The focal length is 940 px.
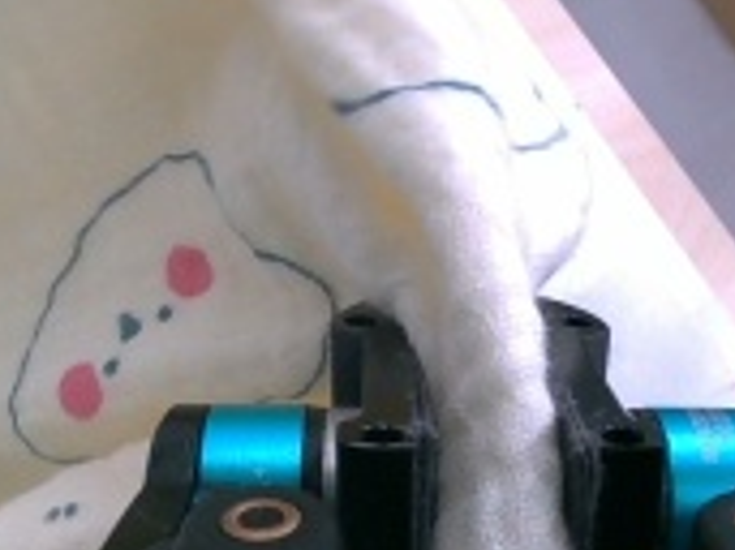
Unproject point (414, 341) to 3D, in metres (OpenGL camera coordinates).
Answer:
(0.005, -0.007, -0.096)

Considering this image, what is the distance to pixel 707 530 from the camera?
0.069 metres

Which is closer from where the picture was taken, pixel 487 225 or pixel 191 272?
pixel 487 225

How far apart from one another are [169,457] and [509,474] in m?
0.031

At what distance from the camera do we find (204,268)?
5.43 inches

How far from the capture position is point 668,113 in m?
2.175

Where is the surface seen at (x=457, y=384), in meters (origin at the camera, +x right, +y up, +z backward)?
(0.009, -0.011, -0.089)

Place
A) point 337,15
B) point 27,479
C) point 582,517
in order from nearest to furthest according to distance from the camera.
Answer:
1. point 582,517
2. point 337,15
3. point 27,479

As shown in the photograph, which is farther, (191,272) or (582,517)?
(191,272)

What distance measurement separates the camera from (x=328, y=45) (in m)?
0.113

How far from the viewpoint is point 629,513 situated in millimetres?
79

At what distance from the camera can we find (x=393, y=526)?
0.262ft

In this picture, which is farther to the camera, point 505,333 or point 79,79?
point 79,79

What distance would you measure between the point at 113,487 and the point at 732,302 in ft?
1.178

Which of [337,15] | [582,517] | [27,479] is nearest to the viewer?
[582,517]

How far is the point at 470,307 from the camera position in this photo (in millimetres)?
92

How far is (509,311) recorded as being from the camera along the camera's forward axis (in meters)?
0.091

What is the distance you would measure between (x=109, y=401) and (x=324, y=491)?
2.62 inches

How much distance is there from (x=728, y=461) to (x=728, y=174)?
91.09 inches

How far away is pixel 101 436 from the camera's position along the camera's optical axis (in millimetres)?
137

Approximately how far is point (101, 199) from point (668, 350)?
0.249 meters

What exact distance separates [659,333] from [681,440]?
10.85 inches

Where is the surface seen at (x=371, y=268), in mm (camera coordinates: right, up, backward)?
(1, 1, -108)
